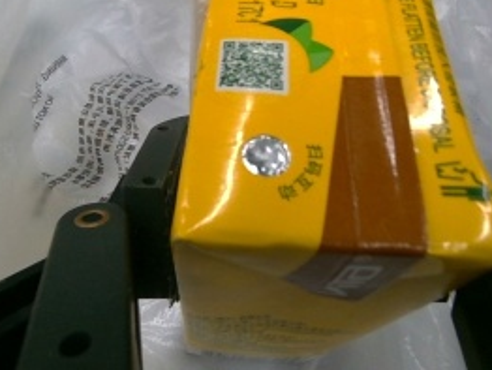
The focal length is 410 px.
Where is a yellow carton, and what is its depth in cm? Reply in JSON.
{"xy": [340, 218], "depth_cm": 5.9}
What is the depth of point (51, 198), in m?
0.16
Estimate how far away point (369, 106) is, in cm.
6.8
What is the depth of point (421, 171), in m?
0.06
